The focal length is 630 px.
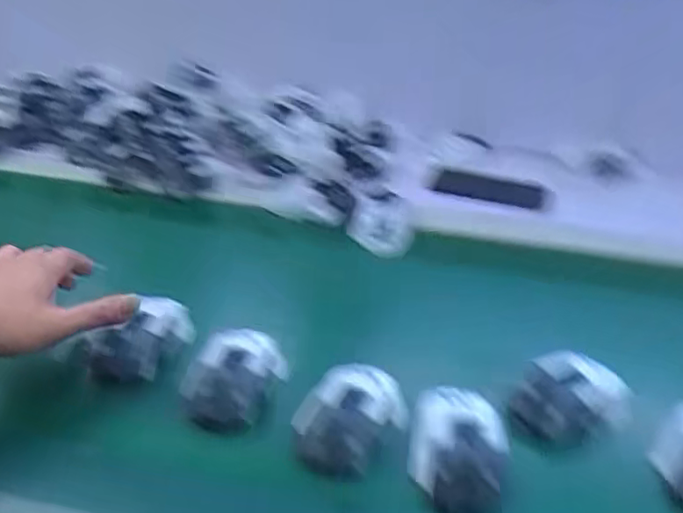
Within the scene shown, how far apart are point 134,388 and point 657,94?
1.127 meters

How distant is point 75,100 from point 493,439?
869 mm

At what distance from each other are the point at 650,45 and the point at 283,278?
76.3cm

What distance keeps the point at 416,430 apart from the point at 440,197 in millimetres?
415

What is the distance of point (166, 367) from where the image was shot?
0.558 meters

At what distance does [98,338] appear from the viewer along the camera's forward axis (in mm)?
555

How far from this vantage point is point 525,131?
1124 millimetres

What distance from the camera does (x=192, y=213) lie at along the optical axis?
2.799 feet

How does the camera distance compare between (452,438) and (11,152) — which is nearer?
(452,438)

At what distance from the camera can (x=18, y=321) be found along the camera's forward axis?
0.494m

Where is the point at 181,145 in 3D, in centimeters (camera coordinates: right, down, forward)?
(-22.8, -15.8, 89.3)

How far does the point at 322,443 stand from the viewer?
0.487 m

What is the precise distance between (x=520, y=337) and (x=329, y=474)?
449 millimetres

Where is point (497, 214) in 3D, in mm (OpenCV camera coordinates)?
(208, -56, 838)

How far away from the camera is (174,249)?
0.884m

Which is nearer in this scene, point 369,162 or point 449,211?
point 449,211

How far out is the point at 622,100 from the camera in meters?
1.191

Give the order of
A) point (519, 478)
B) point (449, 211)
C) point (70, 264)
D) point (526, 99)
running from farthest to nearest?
point (526, 99) > point (449, 211) > point (70, 264) > point (519, 478)

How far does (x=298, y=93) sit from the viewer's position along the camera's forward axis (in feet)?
3.474

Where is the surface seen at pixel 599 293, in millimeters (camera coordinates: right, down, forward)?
(307, 44, 746)

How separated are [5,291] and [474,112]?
0.677m

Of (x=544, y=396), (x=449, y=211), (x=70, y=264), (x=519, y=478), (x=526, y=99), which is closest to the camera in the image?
(x=519, y=478)

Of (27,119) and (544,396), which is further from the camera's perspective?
(27,119)
